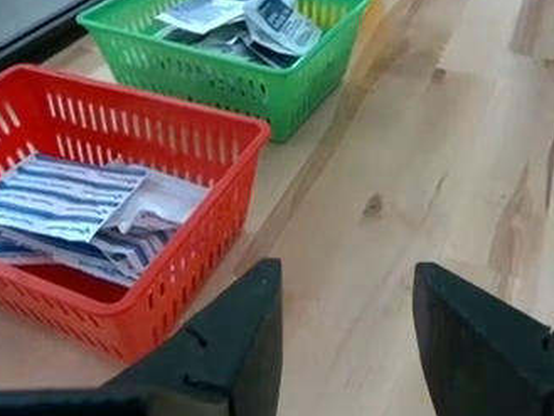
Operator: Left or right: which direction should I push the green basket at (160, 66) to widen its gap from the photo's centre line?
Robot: Left
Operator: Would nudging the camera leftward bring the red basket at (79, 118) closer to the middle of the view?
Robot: Yes
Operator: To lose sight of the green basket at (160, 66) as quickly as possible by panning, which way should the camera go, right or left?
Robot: Right
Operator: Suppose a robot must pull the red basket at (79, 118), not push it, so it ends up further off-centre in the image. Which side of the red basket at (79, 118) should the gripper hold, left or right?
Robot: Left
